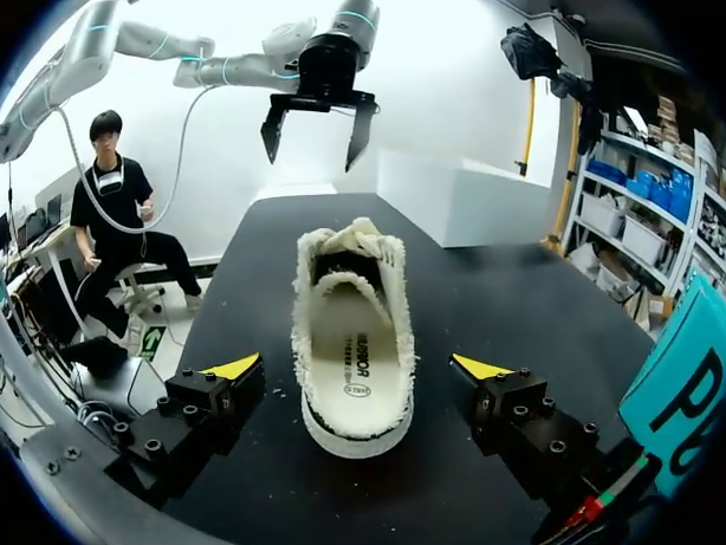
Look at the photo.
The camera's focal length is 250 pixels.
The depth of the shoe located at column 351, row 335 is 185 millimeters.
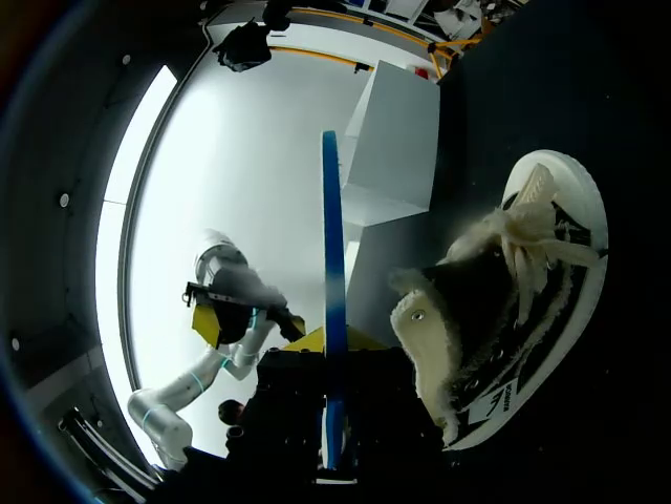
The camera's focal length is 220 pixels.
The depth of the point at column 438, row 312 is 75 millimeters.
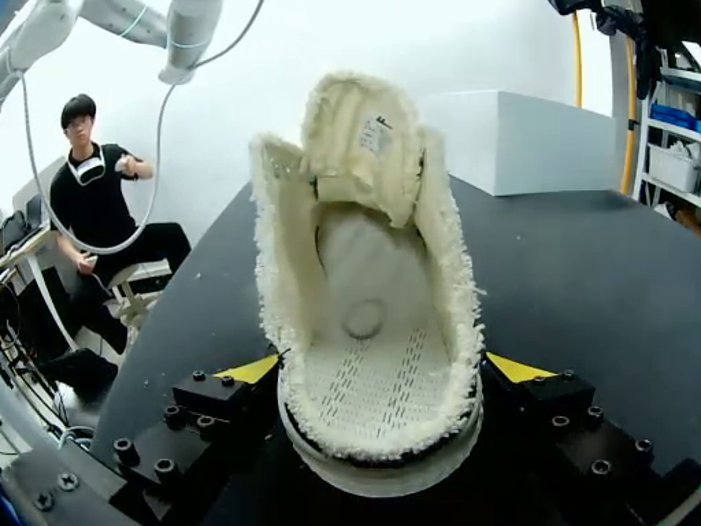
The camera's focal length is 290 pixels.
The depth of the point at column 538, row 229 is 243 millimeters.
